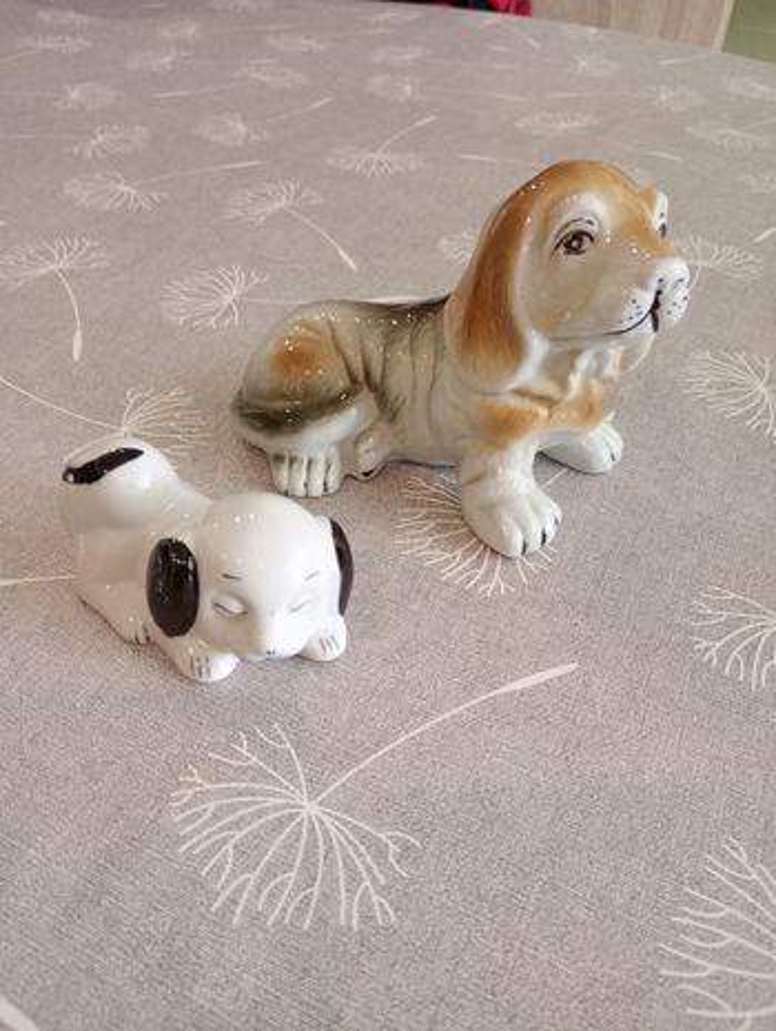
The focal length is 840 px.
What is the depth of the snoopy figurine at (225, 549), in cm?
25.5
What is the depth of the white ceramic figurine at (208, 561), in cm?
25.5
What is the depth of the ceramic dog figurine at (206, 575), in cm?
25.5
